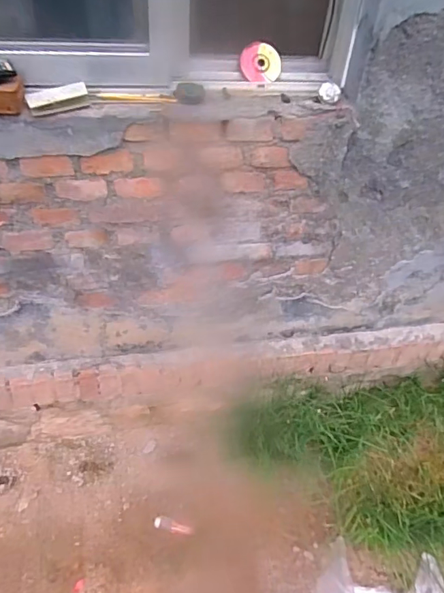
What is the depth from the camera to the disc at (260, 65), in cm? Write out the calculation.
Opposite edges: (239, 63), (281, 63)
Actual size across the view ≈ 9.8 cm
Apparent size = 281 - 239 = 42 px
Focal length ≈ 470 px
Distance from the camera = focal length · actual size / apparent size = 470 · 9.8 / 42 = 109.7 cm
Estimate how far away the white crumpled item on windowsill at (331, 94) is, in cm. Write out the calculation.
Opposite edges: (318, 92), (341, 92)
Actual size across the view ≈ 5.2 cm
Apparent size = 341 - 318 = 23 px
Distance from the camera = focal length · actual size / apparent size = 470 · 5.2 / 23 = 106.3 cm
